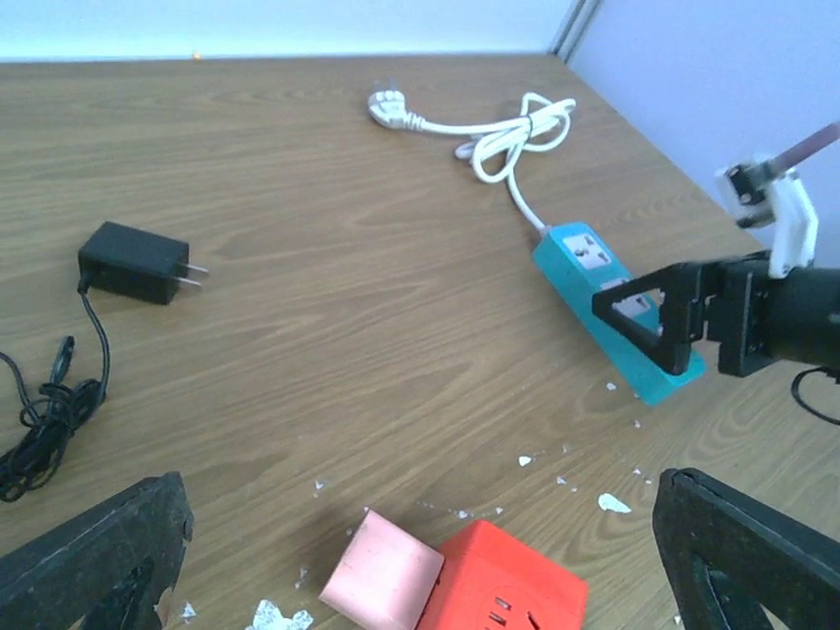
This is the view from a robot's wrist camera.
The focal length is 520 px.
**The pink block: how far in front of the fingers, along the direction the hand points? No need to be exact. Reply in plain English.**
Along the gripper's pointing direction, the pink block lies ahead of the fingertips by 0.08 meters.

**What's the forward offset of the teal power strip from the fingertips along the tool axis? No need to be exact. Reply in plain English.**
Counting only the direction the gripper points, the teal power strip is ahead of the jaw tips by 0.32 meters.

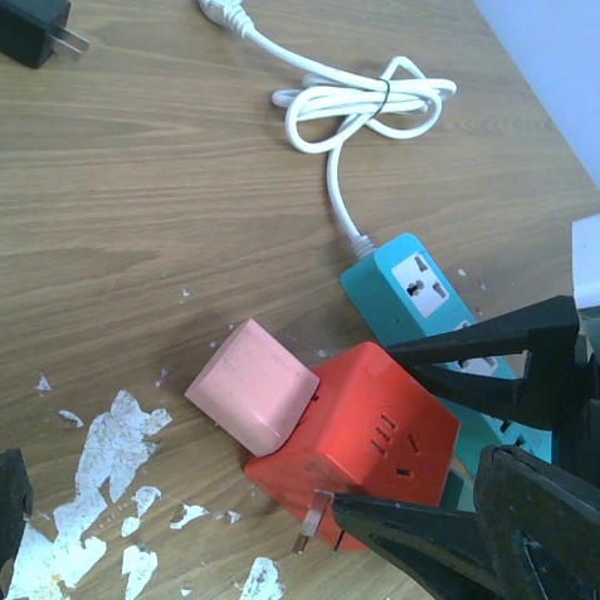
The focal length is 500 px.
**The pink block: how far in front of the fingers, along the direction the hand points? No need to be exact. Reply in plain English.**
Along the gripper's pointing direction, the pink block lies ahead of the fingertips by 0.09 meters.

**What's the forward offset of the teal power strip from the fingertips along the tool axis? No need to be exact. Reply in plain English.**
Counting only the direction the gripper points, the teal power strip is ahead of the jaw tips by 0.18 meters.

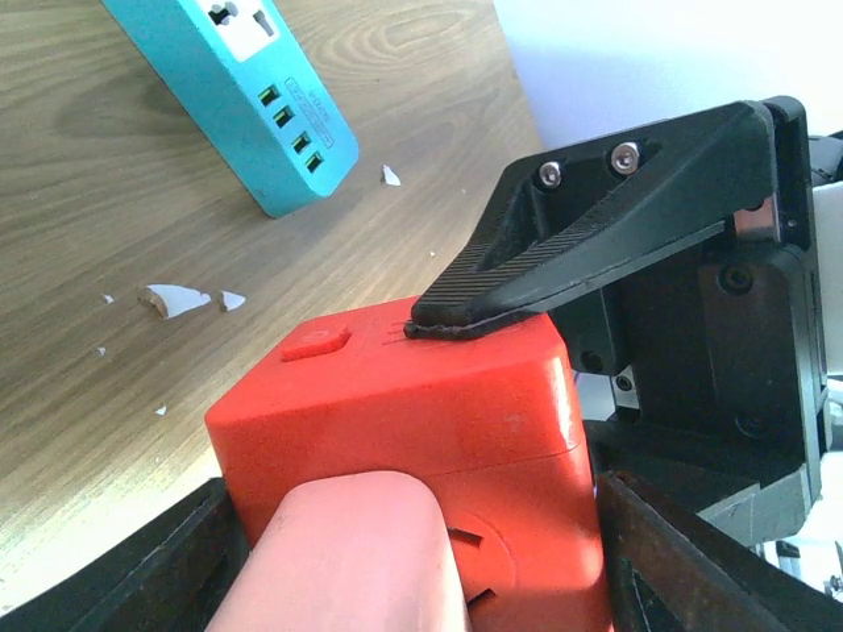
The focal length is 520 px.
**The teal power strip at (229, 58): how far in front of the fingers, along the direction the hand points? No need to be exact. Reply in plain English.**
Along the gripper's pointing direction, the teal power strip lies ahead of the fingertips by 0.14 meters.

